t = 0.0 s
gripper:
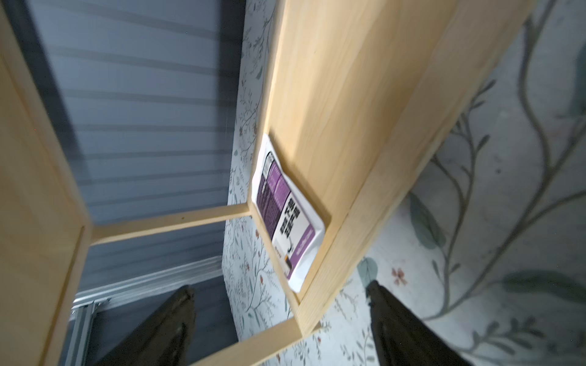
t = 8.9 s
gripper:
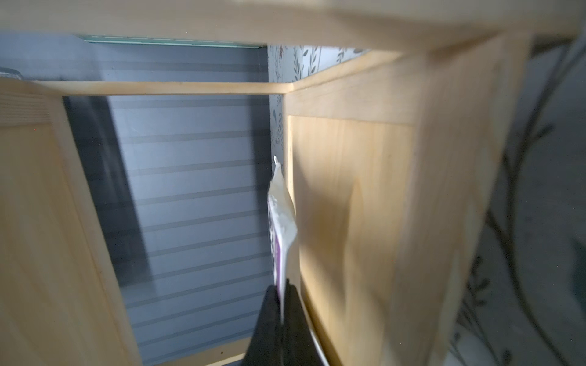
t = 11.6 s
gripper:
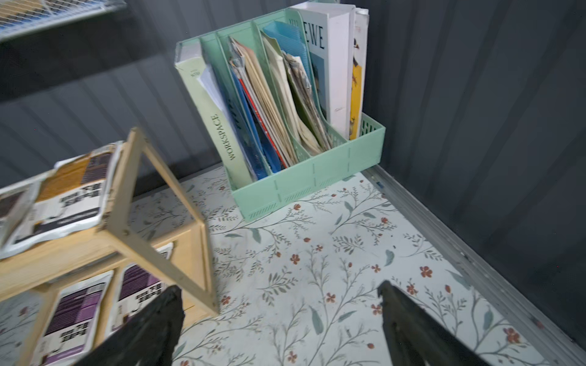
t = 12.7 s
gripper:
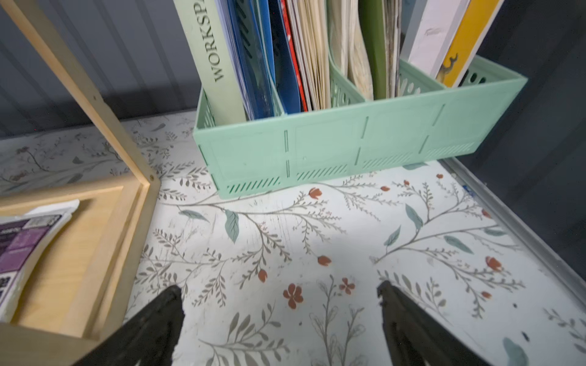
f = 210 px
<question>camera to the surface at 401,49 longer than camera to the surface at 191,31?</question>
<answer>Yes</answer>
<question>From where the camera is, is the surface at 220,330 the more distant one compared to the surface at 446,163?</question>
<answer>No</answer>
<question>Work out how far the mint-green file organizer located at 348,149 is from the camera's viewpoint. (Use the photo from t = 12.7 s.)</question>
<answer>Maybe 0.237 meters.</answer>
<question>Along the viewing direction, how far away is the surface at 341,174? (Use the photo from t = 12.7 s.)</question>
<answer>0.264 meters.</answer>
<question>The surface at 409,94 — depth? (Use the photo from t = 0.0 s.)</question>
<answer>0.101 meters.</answer>
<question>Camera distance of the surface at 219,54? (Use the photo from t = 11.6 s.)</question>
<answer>Roughly 0.436 meters from the viewpoint.</answer>
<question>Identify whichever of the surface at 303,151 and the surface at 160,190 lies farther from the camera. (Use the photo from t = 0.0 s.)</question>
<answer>The surface at 160,190 is the more distant one.</answer>
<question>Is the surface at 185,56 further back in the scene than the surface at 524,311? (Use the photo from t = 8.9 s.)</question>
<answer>Yes</answer>
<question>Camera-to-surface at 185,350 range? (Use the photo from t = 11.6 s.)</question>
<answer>Around 0.304 meters.</answer>
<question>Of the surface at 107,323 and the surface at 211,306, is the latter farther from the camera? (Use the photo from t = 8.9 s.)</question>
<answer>Yes</answer>
